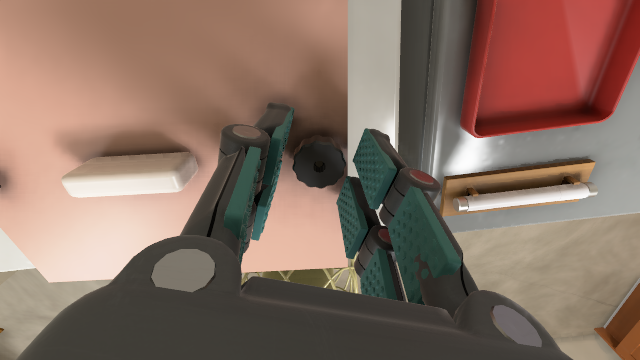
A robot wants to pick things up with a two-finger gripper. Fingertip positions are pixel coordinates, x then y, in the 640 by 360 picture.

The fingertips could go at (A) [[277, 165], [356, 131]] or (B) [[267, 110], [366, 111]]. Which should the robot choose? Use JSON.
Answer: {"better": "A", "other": "misses"}

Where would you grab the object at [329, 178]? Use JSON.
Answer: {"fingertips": [[273, 156], [363, 154]]}

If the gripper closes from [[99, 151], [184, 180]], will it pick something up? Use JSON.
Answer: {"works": false, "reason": "too_narrow"}

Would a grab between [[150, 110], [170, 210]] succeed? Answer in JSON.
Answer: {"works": true}

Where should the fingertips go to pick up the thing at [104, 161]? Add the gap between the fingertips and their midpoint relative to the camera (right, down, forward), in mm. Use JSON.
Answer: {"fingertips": [[127, 127], [157, 199]], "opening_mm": 46, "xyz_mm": [-100, -8, 145]}

